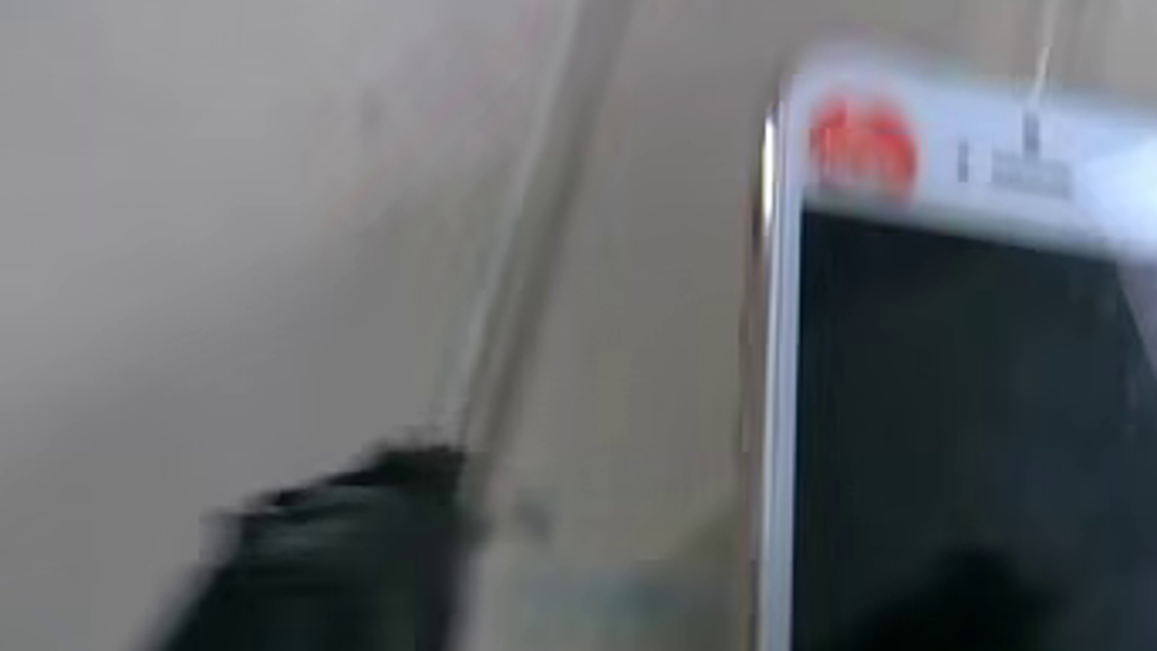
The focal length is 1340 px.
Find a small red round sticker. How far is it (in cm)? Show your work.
Pixel: (861, 143)
Opposite edges: (809, 139), (917, 150)
Size in pixels = √((917 − 809)² + (150 − 139)²) = 109 px
Real size ≈ 1.0 cm
Distance = focal length × real size ÷ size in pixels = 1340 × 1.0 ÷ 109 = 12.3 cm
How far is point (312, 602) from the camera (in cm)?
7.0
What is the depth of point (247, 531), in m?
0.08
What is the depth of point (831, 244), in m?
0.12
